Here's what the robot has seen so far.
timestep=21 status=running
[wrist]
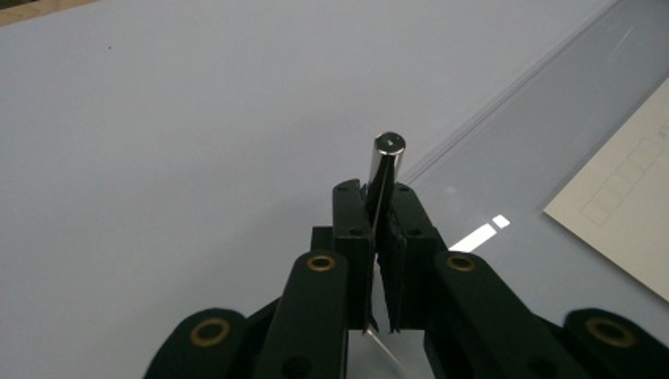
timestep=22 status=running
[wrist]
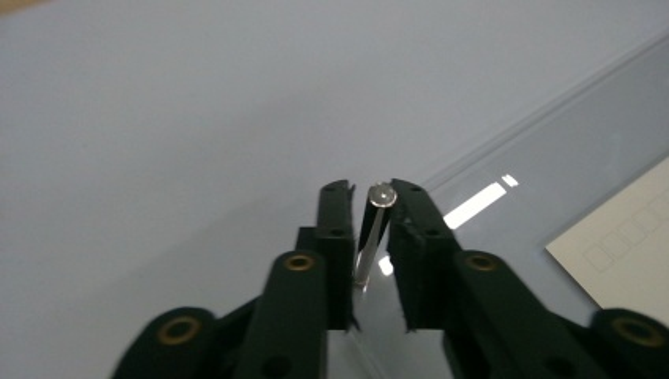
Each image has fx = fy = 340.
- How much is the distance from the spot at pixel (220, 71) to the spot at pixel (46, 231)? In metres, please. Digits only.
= 0.109
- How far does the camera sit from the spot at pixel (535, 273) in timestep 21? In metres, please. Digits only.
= 0.122
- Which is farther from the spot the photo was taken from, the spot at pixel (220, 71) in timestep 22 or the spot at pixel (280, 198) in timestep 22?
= spot at pixel (220, 71) in timestep 22
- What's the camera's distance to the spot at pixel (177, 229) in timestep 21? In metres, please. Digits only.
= 0.133
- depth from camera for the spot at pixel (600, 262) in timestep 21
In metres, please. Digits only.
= 0.124
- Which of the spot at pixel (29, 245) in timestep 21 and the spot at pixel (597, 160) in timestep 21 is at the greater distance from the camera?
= spot at pixel (597, 160) in timestep 21
